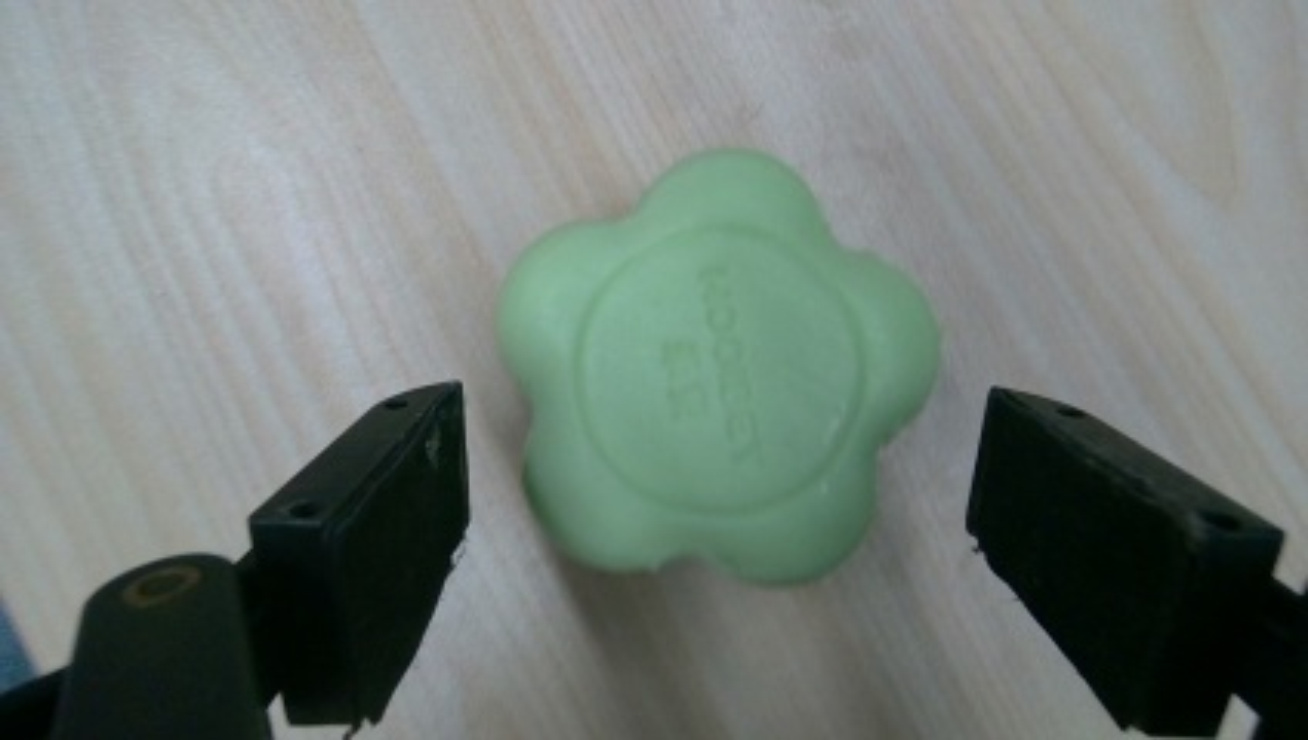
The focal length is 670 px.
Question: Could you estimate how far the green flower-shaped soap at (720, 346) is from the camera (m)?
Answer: 0.09 metres

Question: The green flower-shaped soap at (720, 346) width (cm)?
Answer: 6 centimetres

